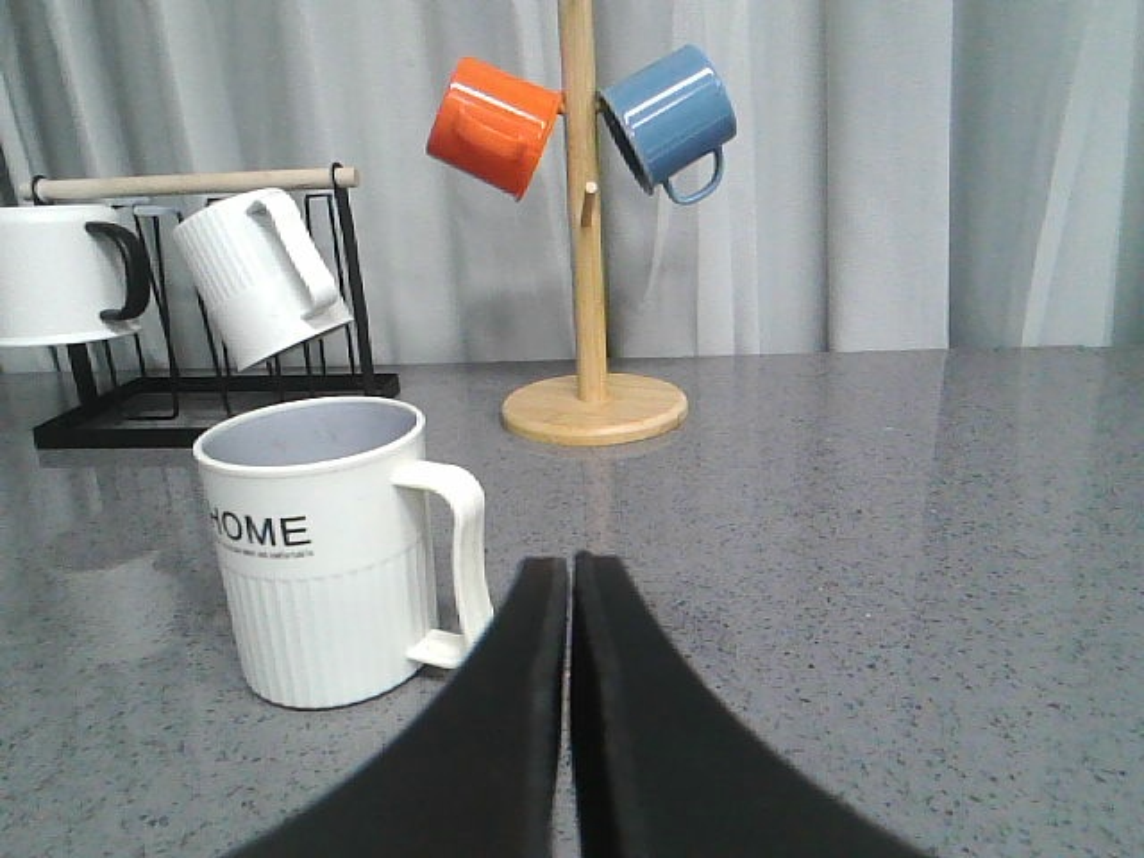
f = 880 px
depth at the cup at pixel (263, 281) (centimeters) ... 56.0
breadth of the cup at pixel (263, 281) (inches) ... 3.2
